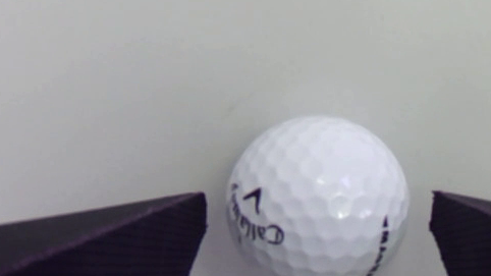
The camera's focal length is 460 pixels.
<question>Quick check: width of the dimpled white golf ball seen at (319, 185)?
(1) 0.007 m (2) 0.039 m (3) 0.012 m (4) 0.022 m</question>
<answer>2</answer>
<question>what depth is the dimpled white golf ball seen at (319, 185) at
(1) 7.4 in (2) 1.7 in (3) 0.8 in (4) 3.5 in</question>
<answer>4</answer>
